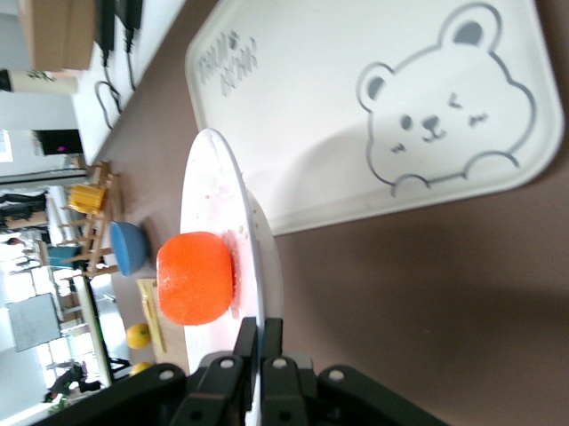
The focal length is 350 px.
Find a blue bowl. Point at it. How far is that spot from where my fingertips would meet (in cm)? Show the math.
Where the fingertips would meet: at (264, 339), depth ≈ 16.4 cm
Blue bowl: at (129, 241), depth ≈ 75.8 cm
Forward = object depth - fingertip depth = 75.8 - 16.4 = 59.4 cm
Right of the fingertips ≈ -33.7 cm
Down from the fingertips ≈ 0.1 cm
Straight-line distance = sqrt(forward^2 + right^2 + down^2) = sqrt(59.4^2 + (-33.7)^2 + 0.1^2) = 68.3 cm
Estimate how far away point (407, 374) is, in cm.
28.6
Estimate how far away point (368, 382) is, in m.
0.107
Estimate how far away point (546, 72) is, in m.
0.178
